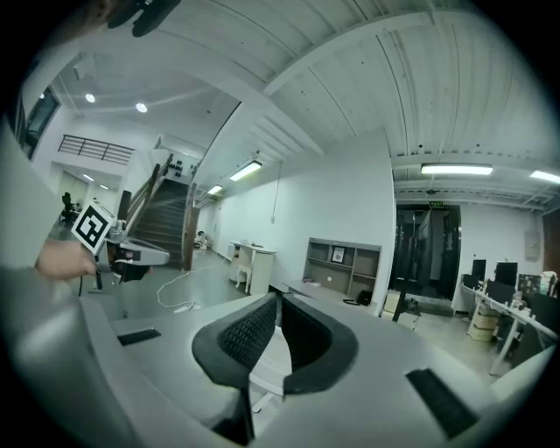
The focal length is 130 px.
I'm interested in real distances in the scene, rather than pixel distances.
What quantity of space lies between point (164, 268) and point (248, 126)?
2.862m

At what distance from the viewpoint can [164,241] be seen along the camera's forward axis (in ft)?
7.704

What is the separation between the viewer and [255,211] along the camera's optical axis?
3.144 metres

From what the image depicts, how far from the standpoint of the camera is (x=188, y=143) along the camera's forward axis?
2.829 metres

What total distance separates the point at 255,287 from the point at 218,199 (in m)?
4.124

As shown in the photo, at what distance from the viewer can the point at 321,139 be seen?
1.823 meters

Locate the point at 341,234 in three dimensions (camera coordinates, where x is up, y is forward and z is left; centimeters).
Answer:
(-9.6, 154.8, -76.0)

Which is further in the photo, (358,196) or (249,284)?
(249,284)

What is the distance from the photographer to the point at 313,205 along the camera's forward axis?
193.3cm

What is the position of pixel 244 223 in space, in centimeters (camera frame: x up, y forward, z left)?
(9.6, 341.7, 95.8)

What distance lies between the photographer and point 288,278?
6.728ft

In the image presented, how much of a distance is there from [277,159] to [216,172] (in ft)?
6.844

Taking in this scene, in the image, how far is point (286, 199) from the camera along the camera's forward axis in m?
2.397

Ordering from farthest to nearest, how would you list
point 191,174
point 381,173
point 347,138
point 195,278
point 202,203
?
point 202,203 → point 191,174 → point 195,278 → point 347,138 → point 381,173

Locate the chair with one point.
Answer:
(268, 360)

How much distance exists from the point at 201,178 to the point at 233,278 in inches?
138.59

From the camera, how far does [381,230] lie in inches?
47.76
